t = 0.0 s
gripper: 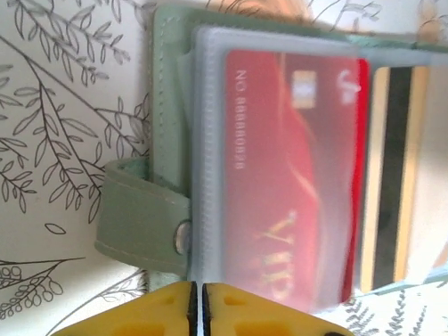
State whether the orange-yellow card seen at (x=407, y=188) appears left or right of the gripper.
right

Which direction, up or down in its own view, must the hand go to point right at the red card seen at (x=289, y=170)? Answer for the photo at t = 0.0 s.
up

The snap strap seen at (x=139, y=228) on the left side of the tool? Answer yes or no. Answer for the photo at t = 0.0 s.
yes

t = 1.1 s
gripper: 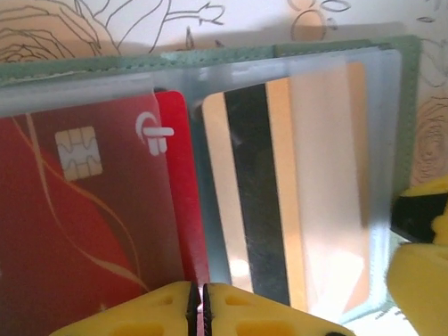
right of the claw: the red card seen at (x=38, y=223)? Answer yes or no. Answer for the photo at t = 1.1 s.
no

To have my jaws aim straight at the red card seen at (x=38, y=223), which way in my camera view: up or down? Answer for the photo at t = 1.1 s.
up

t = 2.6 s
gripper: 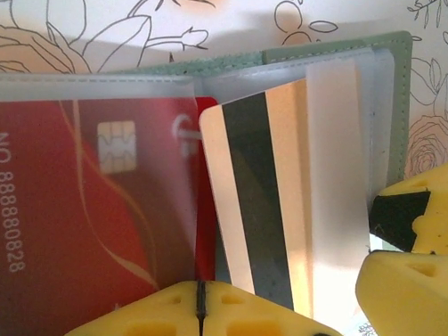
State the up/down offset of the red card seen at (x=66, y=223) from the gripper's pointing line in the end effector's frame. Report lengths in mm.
31 up

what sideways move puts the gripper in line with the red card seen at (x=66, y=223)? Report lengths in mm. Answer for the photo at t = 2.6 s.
28 left

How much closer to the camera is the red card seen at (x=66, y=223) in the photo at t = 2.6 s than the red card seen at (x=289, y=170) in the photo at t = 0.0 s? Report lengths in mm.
32

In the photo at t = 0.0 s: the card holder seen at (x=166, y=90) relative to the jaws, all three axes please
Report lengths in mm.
10 left, 49 up, 31 forward

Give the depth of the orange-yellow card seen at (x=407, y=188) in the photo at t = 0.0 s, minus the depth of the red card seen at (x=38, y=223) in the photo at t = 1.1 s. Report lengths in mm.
59

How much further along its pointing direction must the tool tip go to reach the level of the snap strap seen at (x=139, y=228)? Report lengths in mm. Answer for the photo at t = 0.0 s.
6

